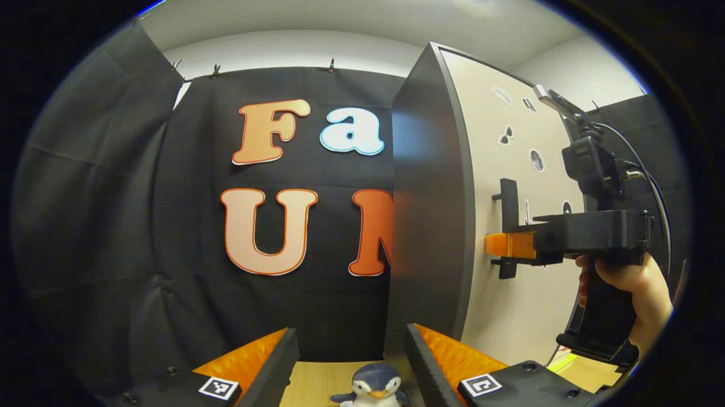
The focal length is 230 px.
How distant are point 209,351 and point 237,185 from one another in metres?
0.746

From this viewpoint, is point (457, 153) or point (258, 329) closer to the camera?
point (457, 153)

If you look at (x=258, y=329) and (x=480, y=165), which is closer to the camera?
(x=480, y=165)

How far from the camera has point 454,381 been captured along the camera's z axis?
0.212 feet

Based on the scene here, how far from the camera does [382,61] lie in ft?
3.192

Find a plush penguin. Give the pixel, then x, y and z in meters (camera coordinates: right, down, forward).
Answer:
[374,395], at (0.033, 0.410, 0.284)

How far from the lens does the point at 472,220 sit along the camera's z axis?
28.8 cm

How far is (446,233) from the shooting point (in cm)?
33.5

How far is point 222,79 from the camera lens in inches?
30.63

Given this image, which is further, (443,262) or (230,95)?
(230,95)

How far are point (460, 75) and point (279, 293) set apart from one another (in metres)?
0.828

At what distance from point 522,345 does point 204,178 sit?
107.2 centimetres

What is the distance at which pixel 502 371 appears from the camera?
59 millimetres

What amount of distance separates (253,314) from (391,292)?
1.595ft

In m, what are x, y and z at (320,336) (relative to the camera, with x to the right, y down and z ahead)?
(-0.138, 0.514, 0.647)

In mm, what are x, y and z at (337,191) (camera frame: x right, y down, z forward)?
(-81, -47, 735)

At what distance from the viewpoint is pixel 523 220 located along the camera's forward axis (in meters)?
0.300

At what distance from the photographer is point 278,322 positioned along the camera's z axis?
0.638 m
